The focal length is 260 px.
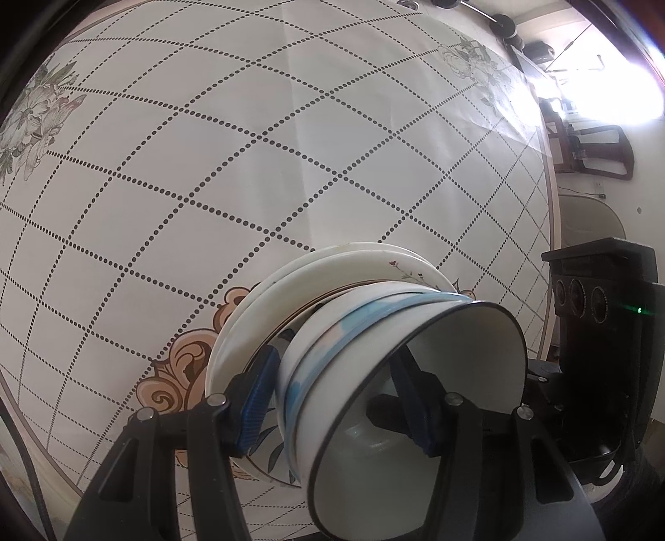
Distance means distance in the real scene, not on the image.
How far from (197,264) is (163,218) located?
0.127ft

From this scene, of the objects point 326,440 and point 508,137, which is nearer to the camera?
point 326,440

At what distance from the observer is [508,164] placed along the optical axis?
0.238 m

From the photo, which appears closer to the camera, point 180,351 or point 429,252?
point 180,351

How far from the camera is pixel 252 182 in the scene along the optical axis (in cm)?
15.0

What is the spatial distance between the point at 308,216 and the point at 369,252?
2.09 inches

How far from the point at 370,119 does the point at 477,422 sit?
0.203m

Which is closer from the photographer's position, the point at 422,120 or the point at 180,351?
the point at 180,351

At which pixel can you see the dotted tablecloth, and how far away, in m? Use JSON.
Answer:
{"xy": [249, 146], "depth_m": 0.144}

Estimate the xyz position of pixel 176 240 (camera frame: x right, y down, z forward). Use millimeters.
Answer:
(-101, -27, 139)

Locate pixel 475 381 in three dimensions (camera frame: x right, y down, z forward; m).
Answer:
(0.084, 0.059, 0.128)

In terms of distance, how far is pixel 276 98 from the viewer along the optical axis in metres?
0.142

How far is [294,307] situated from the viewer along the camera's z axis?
0.424ft

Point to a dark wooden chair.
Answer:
[594, 150]

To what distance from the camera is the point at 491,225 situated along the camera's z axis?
23.8cm

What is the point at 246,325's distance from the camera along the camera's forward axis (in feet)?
0.404

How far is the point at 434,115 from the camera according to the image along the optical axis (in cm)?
18.8

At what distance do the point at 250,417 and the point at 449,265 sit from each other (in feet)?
0.690

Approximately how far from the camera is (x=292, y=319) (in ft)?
0.424
